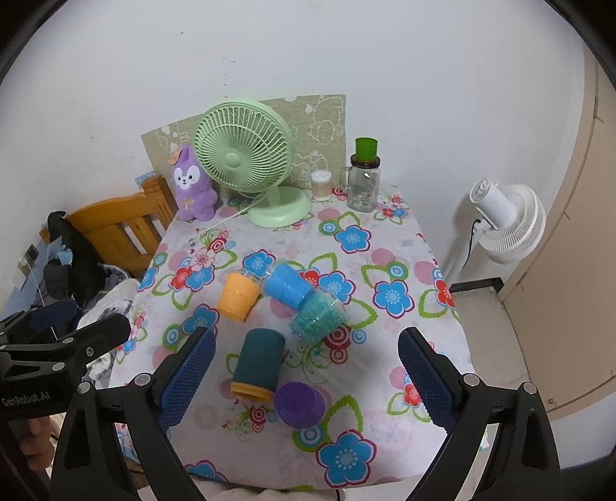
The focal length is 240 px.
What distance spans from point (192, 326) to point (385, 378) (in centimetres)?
36.5

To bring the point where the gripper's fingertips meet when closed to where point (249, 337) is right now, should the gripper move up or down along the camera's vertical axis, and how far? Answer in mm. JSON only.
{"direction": "down", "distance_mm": 77}

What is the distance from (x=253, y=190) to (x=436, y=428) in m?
0.575

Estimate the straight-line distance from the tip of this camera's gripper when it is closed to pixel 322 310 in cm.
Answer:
22.8

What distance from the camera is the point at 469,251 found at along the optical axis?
2.256 ft

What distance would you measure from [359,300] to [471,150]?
2.116 feet

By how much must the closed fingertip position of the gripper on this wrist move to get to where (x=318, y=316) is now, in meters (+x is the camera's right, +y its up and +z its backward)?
(0.018, -0.042, -0.222)

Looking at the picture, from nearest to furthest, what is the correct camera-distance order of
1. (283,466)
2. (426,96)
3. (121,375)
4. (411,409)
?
(283,466) < (411,409) < (121,375) < (426,96)

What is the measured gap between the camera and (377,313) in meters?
0.407

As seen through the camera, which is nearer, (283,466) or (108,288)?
(283,466)

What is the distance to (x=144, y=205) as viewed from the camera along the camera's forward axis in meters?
0.647

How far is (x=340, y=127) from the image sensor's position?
22.03 inches

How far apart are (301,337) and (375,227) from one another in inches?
13.26

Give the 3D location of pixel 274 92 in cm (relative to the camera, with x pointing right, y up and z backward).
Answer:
(-7.9, 43.2, -48.0)

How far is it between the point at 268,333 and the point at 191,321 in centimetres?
18.8

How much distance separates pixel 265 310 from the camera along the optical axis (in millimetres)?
433

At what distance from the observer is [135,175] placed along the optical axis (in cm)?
60.5

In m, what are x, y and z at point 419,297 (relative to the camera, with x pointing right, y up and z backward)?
(0.219, -0.065, -0.417)

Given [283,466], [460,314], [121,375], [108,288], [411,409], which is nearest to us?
[283,466]

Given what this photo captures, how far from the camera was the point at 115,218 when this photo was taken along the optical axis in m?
0.672

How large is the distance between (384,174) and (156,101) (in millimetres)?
716

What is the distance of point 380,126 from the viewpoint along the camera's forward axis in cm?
55.4

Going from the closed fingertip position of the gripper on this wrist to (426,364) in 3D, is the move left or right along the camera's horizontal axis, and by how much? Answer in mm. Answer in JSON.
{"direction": "right", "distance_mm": 48}

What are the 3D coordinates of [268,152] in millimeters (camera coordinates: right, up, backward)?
(-67, 201, -391)

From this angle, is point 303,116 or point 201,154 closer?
point 201,154

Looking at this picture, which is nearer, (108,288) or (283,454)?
(283,454)

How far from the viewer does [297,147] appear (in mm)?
604
